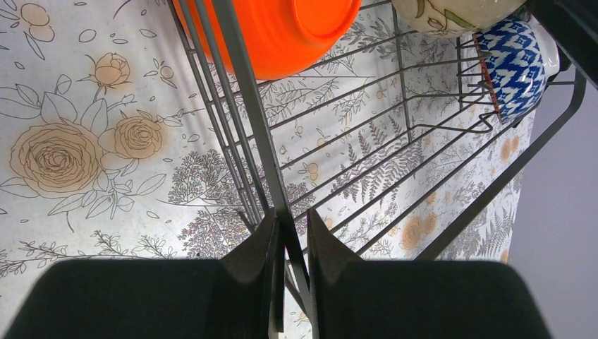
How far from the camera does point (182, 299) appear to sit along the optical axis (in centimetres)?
3.2

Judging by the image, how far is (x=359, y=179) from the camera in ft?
1.02

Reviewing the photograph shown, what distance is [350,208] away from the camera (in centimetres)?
31.2

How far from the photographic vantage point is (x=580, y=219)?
59.1 cm

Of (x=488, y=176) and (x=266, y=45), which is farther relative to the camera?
(x=488, y=176)

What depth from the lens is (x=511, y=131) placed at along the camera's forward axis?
52.7 centimetres

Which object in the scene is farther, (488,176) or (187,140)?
(488,176)

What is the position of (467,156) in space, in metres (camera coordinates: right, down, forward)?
(0.246, -0.024, 0.444)

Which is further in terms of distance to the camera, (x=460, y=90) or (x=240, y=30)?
(x=460, y=90)

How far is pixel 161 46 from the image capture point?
184mm

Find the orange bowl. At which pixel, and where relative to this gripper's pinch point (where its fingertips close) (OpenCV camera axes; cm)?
[275, 35], offset (-1.0, -8.6, -0.1)

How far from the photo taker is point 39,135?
15.7 centimetres

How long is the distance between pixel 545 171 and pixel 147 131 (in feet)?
2.46

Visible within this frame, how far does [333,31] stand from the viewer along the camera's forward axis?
6.33 inches

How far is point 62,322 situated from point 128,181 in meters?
0.18

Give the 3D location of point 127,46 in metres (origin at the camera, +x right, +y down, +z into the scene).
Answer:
(-0.100, -0.073, 0.174)

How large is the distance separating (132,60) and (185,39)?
1.35 inches

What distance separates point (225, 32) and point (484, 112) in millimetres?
468
